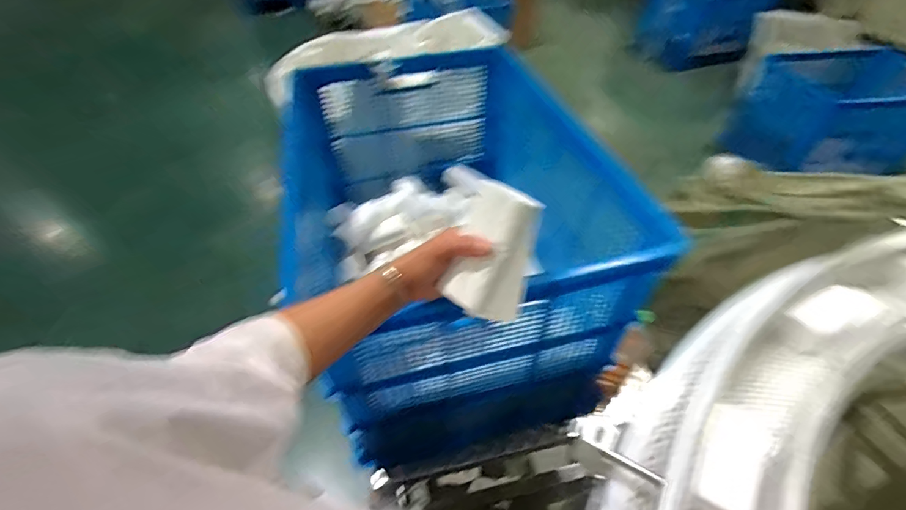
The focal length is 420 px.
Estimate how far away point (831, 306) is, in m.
0.642
